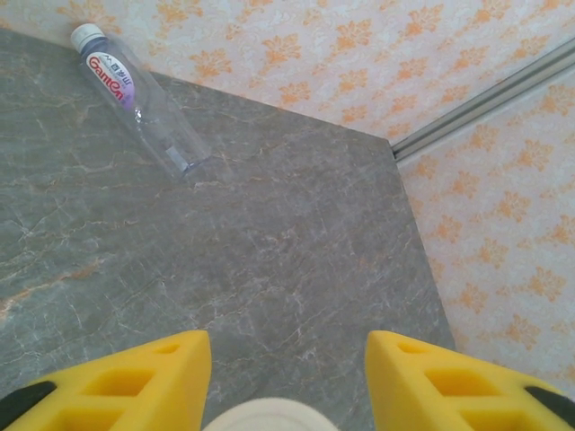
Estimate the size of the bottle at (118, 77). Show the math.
Actual size ≈ 18.1 cm
Edge pixels: (76, 28), (195, 166)
Size in the image = sqrt((195 - 76)^2 + (166 - 28)^2) = 182 px
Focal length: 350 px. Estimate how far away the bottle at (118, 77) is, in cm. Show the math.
Distance = focal length * actual size / size in the image = 350 * 18.1 / 182 = 34.8 cm
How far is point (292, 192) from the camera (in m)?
0.517
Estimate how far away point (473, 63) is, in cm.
56.3
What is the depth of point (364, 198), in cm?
62.6
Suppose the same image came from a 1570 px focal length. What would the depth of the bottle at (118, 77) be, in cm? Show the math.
Distance = focal length * actual size / size in the image = 1570 * 18.1 / 182 = 156.1 cm
